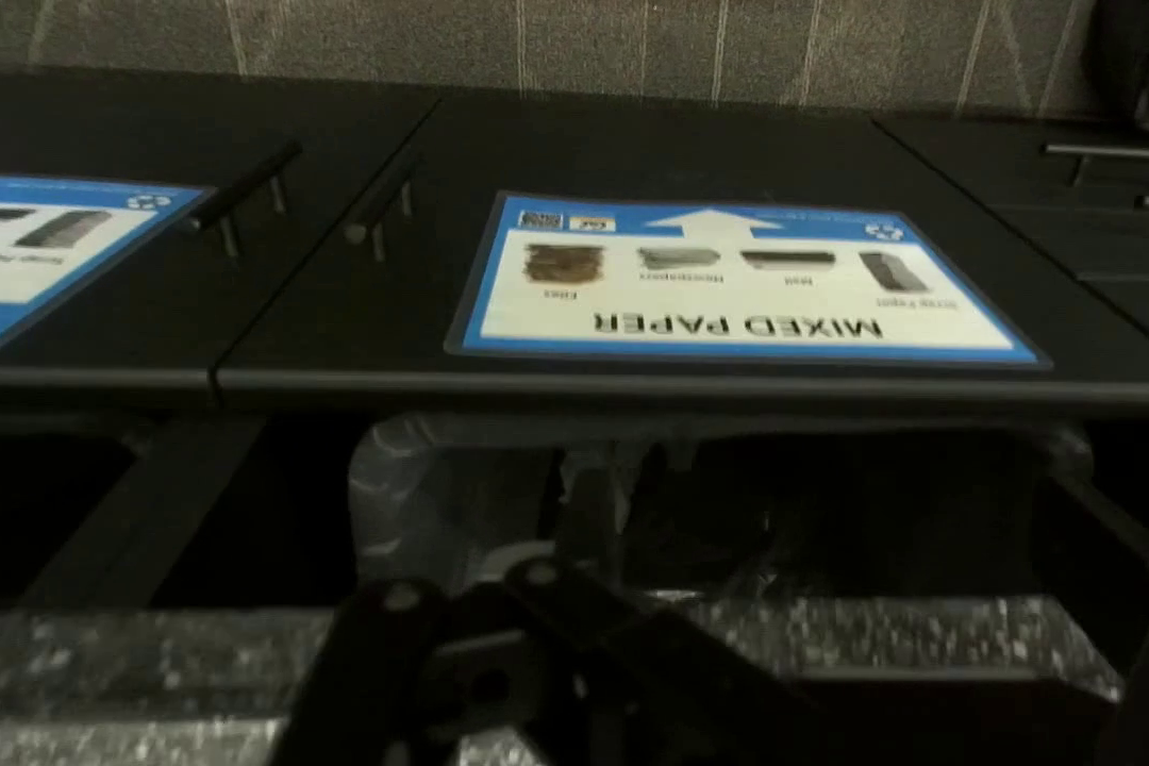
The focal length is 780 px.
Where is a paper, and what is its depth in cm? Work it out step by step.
Position in the image: (648, 280)
Edge pixels: (480, 272), (971, 289)
Apparent size = sqrt((971 - 480)^2 + (289 - 272)^2) = 491 px
True size: about 28.2 cm
Depth = focal length * true size / apparent size = 780 * 28.2 / 491 = 44.8 cm
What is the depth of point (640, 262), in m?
0.457
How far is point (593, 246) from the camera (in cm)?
47.5
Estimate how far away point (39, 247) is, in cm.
41.4
